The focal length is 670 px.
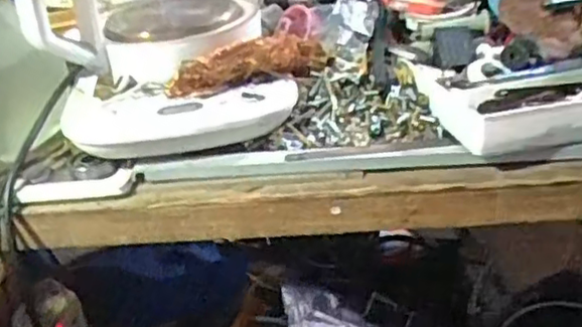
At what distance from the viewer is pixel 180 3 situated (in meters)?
0.582

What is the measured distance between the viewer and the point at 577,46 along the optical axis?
0.482 metres

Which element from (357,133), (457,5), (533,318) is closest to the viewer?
(357,133)

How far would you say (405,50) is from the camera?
513mm

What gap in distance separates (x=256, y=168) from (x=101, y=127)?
0.111 metres

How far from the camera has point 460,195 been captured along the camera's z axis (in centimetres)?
41.8

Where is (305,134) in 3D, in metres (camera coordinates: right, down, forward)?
(0.010, -0.020, 0.461)

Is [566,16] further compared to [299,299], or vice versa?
[299,299]

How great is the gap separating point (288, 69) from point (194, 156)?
3.83 inches

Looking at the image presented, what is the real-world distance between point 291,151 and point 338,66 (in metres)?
0.092

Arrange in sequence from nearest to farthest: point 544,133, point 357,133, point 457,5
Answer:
1. point 544,133
2. point 357,133
3. point 457,5

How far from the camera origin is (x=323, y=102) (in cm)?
48.4

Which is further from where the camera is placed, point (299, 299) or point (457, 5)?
point (299, 299)

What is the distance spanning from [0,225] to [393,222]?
264 mm

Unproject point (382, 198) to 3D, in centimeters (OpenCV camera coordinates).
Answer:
(5.6, 2.2, 42.4)

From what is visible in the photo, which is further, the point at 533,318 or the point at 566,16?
the point at 533,318

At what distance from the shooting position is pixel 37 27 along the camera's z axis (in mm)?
453

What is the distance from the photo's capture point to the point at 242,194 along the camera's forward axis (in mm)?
432

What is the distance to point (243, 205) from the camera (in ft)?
1.414

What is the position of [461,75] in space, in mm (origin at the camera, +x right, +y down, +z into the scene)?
(115, -59, 463)

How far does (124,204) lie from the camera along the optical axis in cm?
43.8

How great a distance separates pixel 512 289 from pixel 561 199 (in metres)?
0.350

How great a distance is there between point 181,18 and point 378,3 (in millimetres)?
157
